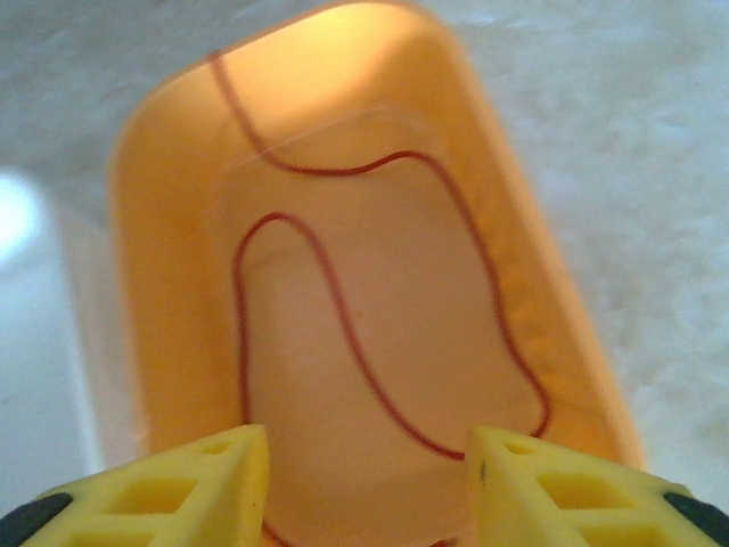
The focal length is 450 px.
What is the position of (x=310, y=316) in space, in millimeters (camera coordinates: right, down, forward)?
(-28, 19, 229)

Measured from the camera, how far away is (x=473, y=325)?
0.687 feet

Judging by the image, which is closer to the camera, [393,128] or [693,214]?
[693,214]

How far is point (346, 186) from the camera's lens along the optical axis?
0.792ft

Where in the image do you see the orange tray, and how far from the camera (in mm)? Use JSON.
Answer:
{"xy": [148, 263], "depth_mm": 202}

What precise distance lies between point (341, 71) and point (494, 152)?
10.1 centimetres

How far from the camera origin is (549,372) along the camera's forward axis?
17.8 cm

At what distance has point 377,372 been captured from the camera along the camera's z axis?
215mm

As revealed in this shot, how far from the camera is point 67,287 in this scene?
27.0cm

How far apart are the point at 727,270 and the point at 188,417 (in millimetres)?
242

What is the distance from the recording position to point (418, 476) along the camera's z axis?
199mm

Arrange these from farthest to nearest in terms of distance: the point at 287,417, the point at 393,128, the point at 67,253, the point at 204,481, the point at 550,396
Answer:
the point at 67,253 > the point at 393,128 > the point at 287,417 > the point at 550,396 > the point at 204,481

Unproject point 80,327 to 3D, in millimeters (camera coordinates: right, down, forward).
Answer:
(-167, 29, 261)

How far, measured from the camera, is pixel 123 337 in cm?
17.9

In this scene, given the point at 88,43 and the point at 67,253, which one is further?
the point at 88,43

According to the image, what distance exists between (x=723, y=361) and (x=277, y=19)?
0.30 meters

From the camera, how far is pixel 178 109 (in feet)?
0.71

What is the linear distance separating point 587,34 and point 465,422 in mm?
208
